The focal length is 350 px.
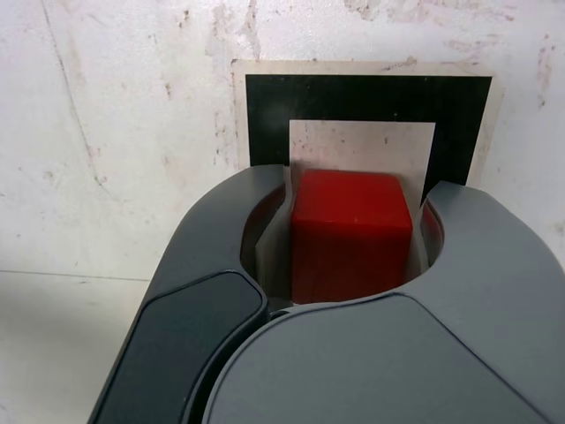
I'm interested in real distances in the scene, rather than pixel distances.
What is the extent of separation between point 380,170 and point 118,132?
11.9cm

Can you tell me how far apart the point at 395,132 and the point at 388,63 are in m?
0.03

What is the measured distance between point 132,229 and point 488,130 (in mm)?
172

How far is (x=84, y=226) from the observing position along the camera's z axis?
7.17 inches

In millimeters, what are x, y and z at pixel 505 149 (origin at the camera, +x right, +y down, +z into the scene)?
(94, -26, 142)

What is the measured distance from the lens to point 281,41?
5.21 inches

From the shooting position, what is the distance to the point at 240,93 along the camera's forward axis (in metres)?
0.14

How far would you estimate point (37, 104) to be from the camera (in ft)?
0.51

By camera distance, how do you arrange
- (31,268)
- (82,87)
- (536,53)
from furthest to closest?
(31,268) → (82,87) → (536,53)

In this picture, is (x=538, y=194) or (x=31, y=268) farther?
(x=31, y=268)

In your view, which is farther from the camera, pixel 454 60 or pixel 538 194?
pixel 538 194

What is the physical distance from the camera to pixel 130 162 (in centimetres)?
16.2

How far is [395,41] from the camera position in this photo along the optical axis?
0.421ft

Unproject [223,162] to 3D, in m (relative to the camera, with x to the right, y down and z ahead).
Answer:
(-0.026, -0.023, 0.158)

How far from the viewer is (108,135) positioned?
15.7 cm

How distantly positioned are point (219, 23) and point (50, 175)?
11.3 cm

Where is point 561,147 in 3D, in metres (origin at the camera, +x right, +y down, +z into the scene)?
(0.115, -0.027, 0.140)

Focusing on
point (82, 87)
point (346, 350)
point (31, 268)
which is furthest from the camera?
point (31, 268)

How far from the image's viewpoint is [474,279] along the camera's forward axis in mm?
68

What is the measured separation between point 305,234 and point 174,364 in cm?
6.2

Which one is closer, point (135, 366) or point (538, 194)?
point (135, 366)

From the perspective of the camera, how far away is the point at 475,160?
145mm

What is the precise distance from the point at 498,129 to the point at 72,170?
19.3 cm
